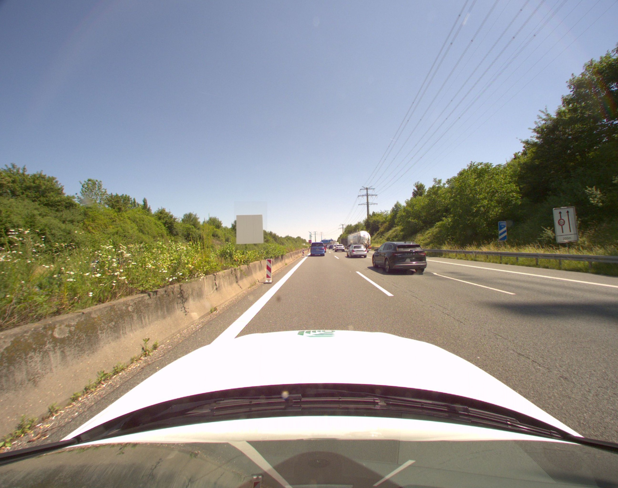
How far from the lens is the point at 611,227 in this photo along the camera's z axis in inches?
560

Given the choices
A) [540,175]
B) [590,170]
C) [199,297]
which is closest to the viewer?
[199,297]

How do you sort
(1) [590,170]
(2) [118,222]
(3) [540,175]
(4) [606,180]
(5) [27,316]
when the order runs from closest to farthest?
(5) [27,316] → (4) [606,180] → (1) [590,170] → (3) [540,175] → (2) [118,222]

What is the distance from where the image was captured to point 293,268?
14871 millimetres

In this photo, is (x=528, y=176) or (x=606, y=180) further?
(x=528, y=176)

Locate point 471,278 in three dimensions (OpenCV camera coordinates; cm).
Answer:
(664, 147, 971)

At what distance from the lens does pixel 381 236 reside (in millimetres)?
68244

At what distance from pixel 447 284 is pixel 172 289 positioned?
834 centimetres

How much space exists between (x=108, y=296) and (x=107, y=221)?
34458 mm

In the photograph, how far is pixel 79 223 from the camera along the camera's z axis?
87.2ft

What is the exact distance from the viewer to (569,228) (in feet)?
44.3

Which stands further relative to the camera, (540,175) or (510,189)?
(540,175)

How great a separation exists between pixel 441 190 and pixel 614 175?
23909 mm

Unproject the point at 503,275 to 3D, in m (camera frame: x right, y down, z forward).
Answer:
(8.38, 1.42, 10.20)

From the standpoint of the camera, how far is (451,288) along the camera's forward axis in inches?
298

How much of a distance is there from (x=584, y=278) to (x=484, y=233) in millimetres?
16697

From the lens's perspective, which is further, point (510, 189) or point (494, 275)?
point (510, 189)

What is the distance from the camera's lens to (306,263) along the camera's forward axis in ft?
62.6

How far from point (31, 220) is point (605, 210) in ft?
145

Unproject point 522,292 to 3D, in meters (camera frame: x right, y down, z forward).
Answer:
(6.12, 1.44, 6.78)

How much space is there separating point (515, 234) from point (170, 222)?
163 feet

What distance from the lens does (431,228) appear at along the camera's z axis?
3720 cm

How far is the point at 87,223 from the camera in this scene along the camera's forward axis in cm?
2682
